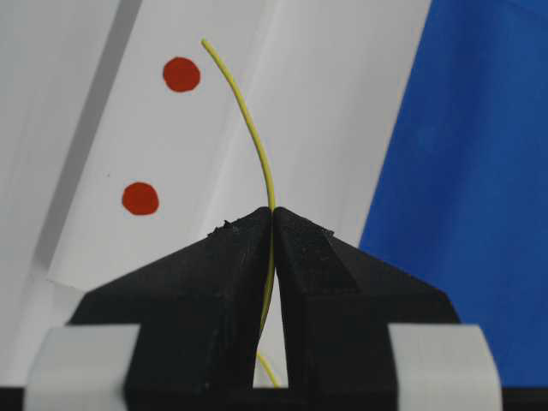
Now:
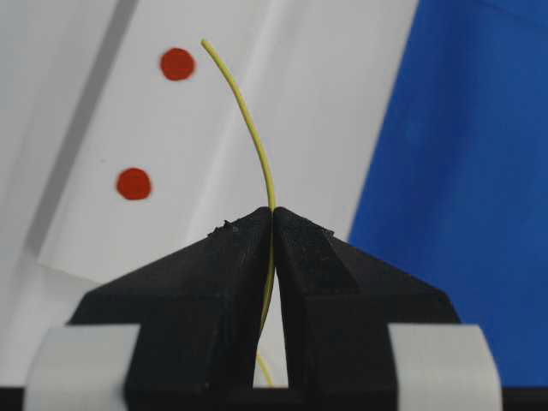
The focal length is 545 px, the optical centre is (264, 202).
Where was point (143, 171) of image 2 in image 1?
[149, 186]
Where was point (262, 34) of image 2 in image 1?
[269, 38]
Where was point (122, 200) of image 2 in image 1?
[129, 216]
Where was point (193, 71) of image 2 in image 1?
[198, 82]
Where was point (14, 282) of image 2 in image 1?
[23, 297]
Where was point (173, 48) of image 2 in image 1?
[177, 58]
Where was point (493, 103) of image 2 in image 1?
[509, 104]
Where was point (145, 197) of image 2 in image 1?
[152, 212]
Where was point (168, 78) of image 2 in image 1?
[172, 89]
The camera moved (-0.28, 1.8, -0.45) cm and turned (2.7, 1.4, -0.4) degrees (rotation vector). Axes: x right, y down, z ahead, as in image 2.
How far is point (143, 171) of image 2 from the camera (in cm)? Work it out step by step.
In image 1: (149, 186)
Lens distortion: small
Corrected for the turn = (149, 186) rotated by (-2.7, -1.4, 0.4) degrees = (135, 211)
Shift in y = 211 - 171 = 40 px
Pixels from centre = 211 - 202 = 9 px
Depth = (focal length × move down - pixels from centre × move ahead) / shift = (545 × 1.8 - 9 × (-0.45)) / 40 = (981 - (-4.05)) / 40 = 985.05 / 40 = 24.6 cm
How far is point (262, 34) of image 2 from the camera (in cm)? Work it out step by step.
In image 1: (269, 38)
Lens distortion: small
Corrected for the turn = (269, 38) rotated by (-2.7, -1.4, 0.4) degrees = (257, 66)
Shift in y = 66 - 34 = 32 px
Pixels from centre = 66 - 202 = -136 px
Depth = (focal length × move down - pixels from centre × move ahead) / shift = (545 × 1.8 - (-136) × (-0.45)) / 32 = (981 - 61.2) / 32 = 919.8 / 32 = 28.7 cm
